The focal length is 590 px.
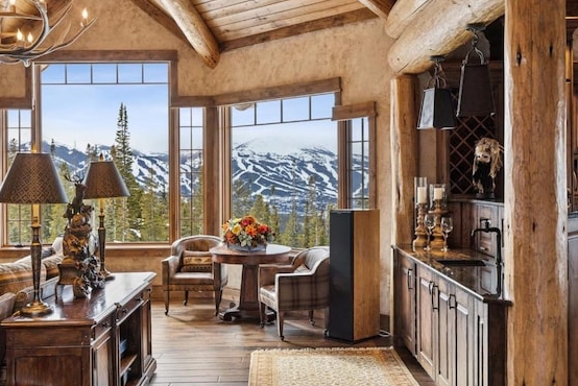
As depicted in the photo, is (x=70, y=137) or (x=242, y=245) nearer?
(x=242, y=245)

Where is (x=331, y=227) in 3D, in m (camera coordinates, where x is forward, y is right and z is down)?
(5.51, 0.39, 0.32)

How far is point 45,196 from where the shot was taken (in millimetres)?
2890

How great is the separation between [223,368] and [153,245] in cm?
328

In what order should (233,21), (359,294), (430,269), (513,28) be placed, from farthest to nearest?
1. (233,21)
2. (359,294)
3. (430,269)
4. (513,28)

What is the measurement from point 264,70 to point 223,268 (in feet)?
7.85

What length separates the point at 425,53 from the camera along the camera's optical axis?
187 inches

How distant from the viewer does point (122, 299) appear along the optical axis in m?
3.56

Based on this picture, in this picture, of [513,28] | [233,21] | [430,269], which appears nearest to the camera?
[513,28]

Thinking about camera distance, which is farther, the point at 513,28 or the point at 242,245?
the point at 242,245

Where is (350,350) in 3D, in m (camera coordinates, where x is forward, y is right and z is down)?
(5.18, 0.53, 1.37)

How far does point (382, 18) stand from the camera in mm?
5535

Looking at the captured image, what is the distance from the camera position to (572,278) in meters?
3.21

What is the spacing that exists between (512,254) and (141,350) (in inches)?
101

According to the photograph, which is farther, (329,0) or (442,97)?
(329,0)

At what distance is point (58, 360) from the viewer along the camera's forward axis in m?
2.91

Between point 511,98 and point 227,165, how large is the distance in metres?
5.00

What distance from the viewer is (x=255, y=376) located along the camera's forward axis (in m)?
4.50

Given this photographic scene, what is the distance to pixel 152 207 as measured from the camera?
304 inches

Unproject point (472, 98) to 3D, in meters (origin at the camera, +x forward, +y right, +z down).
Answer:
(3.90, 1.20, -0.62)

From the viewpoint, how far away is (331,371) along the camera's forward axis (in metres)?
4.58

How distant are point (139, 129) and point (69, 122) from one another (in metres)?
0.91

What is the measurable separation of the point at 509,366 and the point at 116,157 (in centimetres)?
591
